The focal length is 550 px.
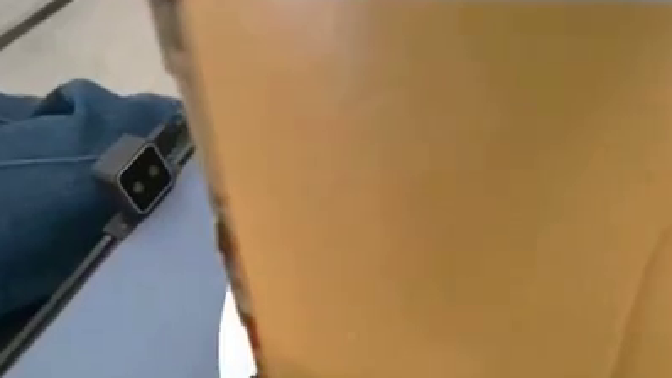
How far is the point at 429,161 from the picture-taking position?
44 mm

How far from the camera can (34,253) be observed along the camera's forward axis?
51.3cm

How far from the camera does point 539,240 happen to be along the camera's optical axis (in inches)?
1.75

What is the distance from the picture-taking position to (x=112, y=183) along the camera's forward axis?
0.435 metres

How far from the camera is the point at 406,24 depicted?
0.041m

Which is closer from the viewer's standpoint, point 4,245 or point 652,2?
point 652,2

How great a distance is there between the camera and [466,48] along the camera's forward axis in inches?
1.58

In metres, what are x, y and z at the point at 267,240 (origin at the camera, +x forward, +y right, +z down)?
(0.052, -0.006, 0.005)

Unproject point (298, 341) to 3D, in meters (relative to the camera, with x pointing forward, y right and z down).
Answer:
(0.056, -0.004, 0.016)

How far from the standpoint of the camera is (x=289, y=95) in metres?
0.045

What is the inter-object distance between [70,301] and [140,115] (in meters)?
0.199

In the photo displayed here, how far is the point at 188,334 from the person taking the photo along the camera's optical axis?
38.8 cm

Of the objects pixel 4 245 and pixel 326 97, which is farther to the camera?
pixel 4 245

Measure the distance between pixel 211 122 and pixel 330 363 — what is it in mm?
26

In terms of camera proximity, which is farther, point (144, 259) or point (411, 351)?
point (144, 259)

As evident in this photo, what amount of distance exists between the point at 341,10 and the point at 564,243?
0.026 m

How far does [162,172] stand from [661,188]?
1.508ft

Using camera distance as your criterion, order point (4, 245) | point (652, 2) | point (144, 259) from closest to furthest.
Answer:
point (652, 2) < point (144, 259) < point (4, 245)

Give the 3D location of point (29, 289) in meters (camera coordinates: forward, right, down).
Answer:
(0.545, -0.289, 0.097)

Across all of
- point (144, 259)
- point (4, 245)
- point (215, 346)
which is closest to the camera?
point (215, 346)

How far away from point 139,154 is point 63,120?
0.496 ft

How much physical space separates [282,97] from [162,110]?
546 mm

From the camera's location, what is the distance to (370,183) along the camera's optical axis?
0.046 meters
